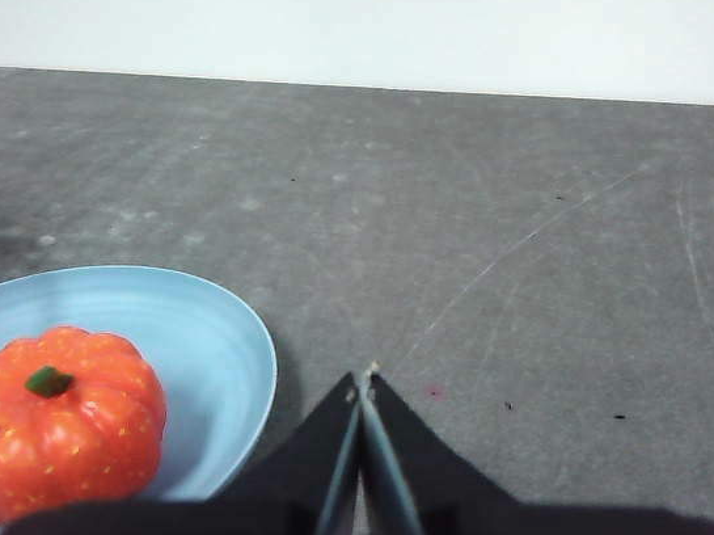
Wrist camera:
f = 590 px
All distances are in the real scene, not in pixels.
| pixel (x=467, y=519) → pixel (x=287, y=219) length | 40.5 centimetres |
| pixel (x=119, y=470) camera depth | 21.2 centimetres |
| depth of pixel (x=467, y=519) | 5.6 centimetres |
| farther target (pixel (x=488, y=411), pixel (x=287, y=219)) | pixel (x=287, y=219) |
| deeper object, pixel (x=406, y=357) vs pixel (x=321, y=7) | pixel (x=321, y=7) |
